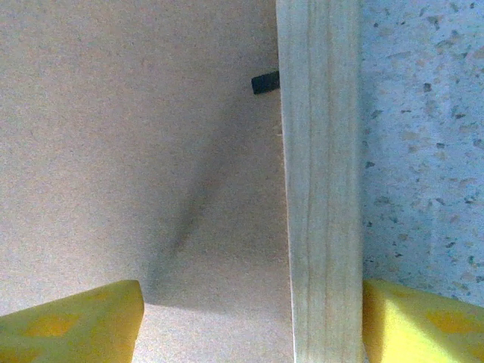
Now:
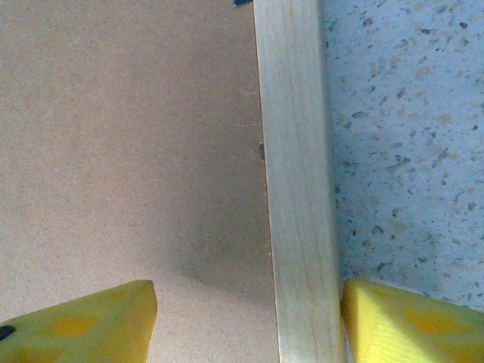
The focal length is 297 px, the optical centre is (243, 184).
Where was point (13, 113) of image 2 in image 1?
out of view
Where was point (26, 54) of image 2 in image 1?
out of view
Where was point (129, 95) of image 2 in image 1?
out of view
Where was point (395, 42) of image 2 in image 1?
out of view
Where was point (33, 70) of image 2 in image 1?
out of view
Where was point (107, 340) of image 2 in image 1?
on the gripper
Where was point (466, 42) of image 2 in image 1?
out of view
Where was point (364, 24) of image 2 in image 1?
out of view
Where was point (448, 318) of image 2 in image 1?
on the gripper
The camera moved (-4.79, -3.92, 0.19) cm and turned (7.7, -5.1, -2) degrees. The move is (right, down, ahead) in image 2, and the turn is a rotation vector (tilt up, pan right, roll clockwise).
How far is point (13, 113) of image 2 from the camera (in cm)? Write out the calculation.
Same point in image 1: out of view, so can't triangulate
Depth by eye ≈ 14.5 cm
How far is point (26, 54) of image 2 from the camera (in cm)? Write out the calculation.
Same point in image 1: out of view, so can't triangulate
Depth by eye ≈ 14.2 cm
